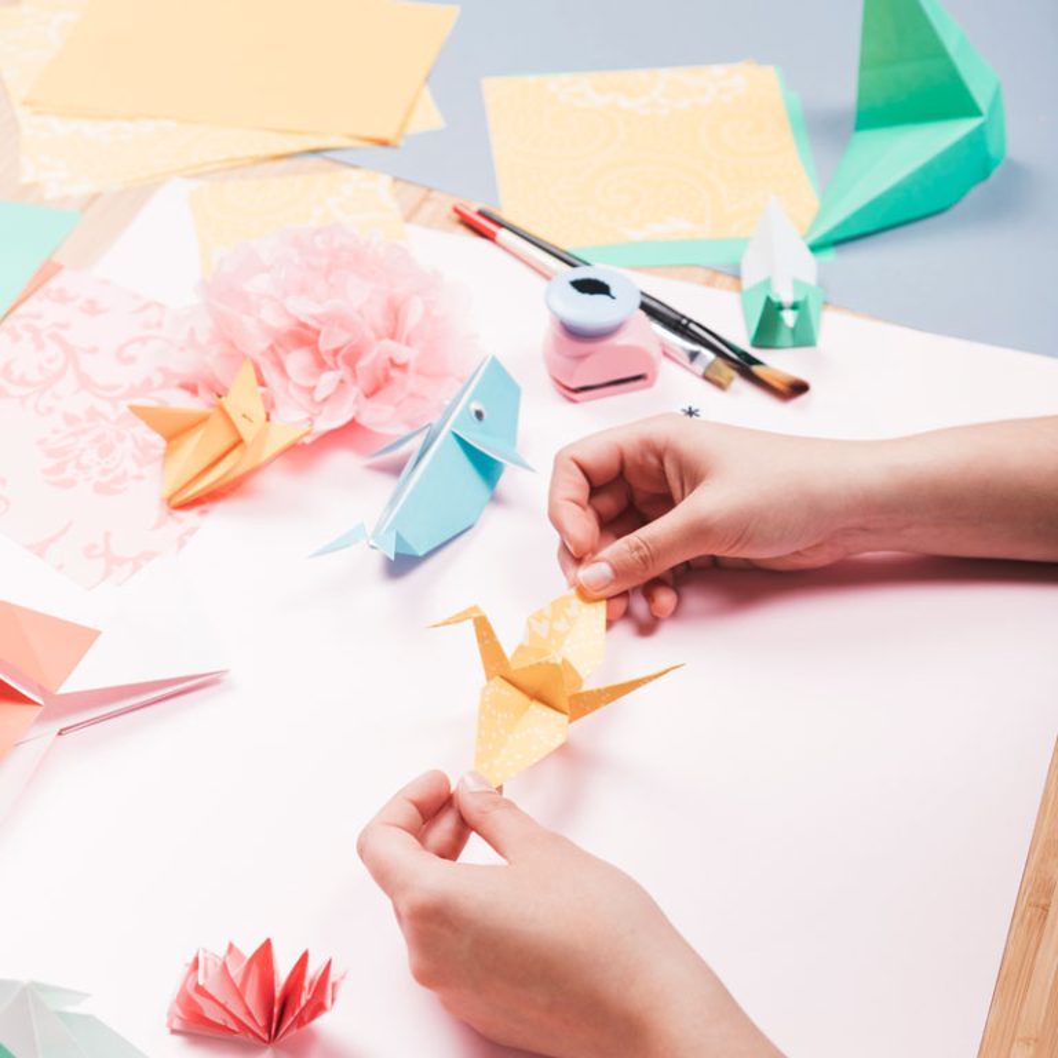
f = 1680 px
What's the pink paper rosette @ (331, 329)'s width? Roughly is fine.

0.15 m

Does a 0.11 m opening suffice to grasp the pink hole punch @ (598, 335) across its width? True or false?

true

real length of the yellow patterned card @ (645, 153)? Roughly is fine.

0.18 m

